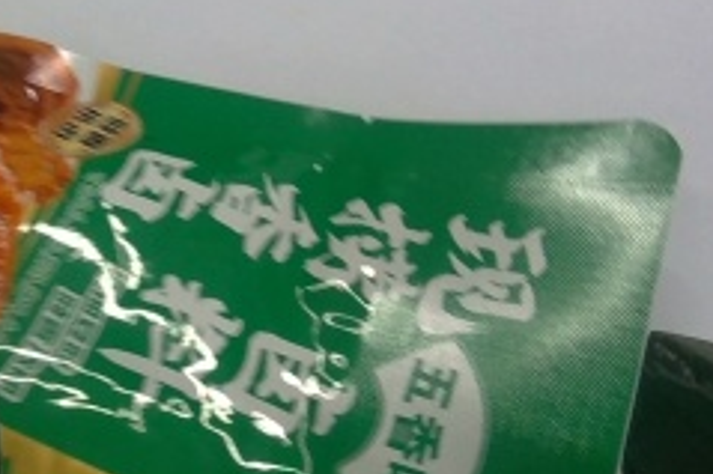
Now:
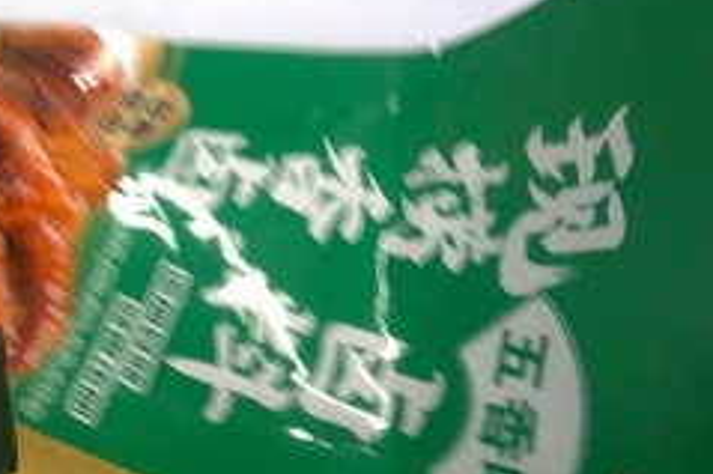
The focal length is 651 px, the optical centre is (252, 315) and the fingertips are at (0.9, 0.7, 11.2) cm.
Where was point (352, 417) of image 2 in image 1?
[269, 414]
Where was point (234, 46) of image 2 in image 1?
[189, 84]
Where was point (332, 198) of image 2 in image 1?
[266, 223]
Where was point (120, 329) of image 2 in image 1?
[55, 316]
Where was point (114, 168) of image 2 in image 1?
[65, 171]
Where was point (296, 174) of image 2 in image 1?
[237, 199]
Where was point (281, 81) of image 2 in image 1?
[230, 121]
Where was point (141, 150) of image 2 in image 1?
[93, 157]
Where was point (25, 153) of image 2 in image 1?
out of view
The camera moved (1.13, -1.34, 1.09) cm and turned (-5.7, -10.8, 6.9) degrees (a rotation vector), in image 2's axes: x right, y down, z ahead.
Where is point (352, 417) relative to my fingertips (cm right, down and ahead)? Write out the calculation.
In image 1: (269, 414)
Lens distortion: small
With the camera's turn undone = (269, 414) rotated by (5.7, 10.8, -6.9) degrees = (401, 340)
Disparity in y = 340 − 417 = -77 px
Pixels from centre = 340 − 315 = 25 px
Depth = (focal length × move down − pixels from centre × move ahead) ÷ disparity = (651 × (-1.34) − 25 × 1.09) ÷ (-77) = (-872.34 − 27.25) ÷ (-77) = -899.59 ÷ (-77) = 11.7 cm
Right of the camera = (x − centre x) × depth ÷ focal length = (352 − 252) × 11.7 ÷ 651 = 1.8 cm
Down from the camera = (y − centre y) × depth ÷ focal length = (417 − 315) × 11.7 ÷ 651 = 1.8 cm
Offset = (right, down, depth) − fingertips = (1.8, 1.8, 11.7) − (0.9, 0.7, 11.2) = (0.9, 1.1, 0.5) cm
Would the fingertips close on that exact spot? maybe
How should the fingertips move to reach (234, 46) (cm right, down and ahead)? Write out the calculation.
In image 1: (189, 84)
Lens distortion: small
With the camera's turn undone = (189, 84) rotated by (5.7, 10.8, -6.9) degrees = (279, 12)
Disparity in x = 279 − 234 = 45 px
Pixels from centre = 279 − 252 = 27 px
Depth = (focal length × move right − pixels from centre × move ahead) ÷ disparity = (651 × 1.13 − 27 × 1.09) ÷ 45 = (735.63 − 29.43) ÷ 45 = 706.2 ÷ 45 = 15.7 cm
Right of the camera = (x − centre x) × depth ÷ focal length = (234 − 252) × 15.7 ÷ 651 = -0.4 cm
Down from the camera = (y − centre y) × depth ÷ focal length = (46 − 315) × 15.7 ÷ 651 = -6.5 cm
Offset = (right, down, depth) − fingertips = (-0.4, -6.5, 15.7) − (0.9, 0.7, 11.2) = (-1.3, -7.2, 4.5) cm
Would the fingertips close on that exact spot? no
